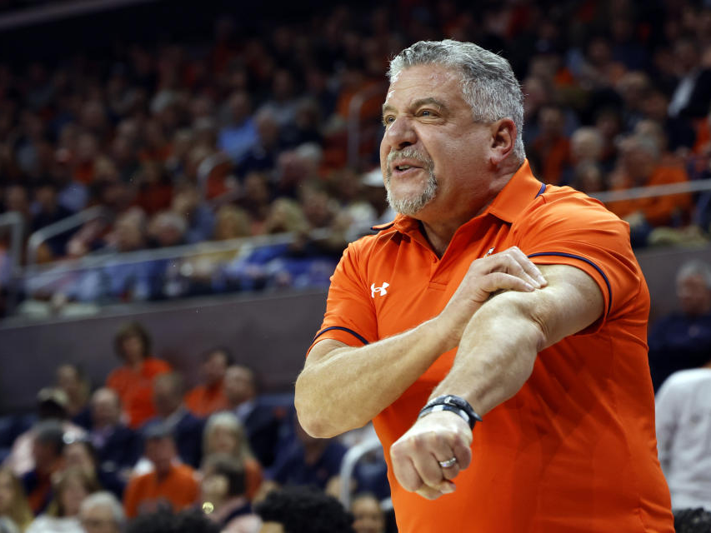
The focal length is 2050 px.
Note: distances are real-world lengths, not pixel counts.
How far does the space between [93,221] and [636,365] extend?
18.0 m

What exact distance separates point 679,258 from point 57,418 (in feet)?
17.9

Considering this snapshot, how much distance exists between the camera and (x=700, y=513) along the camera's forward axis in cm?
648

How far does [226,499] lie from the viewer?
11904 mm

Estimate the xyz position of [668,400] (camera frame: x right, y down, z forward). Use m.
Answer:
(1.65, 0.70, 10.73)

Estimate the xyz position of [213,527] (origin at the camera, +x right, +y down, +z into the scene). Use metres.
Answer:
(-0.61, 1.13, 8.87)

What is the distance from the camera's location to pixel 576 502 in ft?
13.1

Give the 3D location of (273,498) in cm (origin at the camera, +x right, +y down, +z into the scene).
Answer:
(-33, 94, 824)

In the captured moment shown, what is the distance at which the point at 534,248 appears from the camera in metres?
4.15

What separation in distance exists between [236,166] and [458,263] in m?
17.5

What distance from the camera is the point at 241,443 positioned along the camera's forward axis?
13482 mm

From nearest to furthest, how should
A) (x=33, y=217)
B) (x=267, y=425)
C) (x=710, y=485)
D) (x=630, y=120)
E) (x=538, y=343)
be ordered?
(x=538, y=343)
(x=710, y=485)
(x=267, y=425)
(x=630, y=120)
(x=33, y=217)

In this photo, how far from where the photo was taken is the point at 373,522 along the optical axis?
33.9ft

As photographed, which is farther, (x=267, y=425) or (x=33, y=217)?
(x=33, y=217)

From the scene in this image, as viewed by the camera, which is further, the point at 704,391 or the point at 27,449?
the point at 27,449

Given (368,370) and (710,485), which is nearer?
(368,370)

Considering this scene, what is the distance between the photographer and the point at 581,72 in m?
19.8

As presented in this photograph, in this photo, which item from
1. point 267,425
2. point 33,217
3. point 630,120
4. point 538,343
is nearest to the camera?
point 538,343

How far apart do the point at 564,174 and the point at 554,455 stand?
41.5 feet

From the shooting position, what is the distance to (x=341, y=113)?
74.3ft

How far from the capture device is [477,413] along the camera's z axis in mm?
3397

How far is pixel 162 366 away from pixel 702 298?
5.83 meters

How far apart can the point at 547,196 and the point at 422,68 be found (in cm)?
42
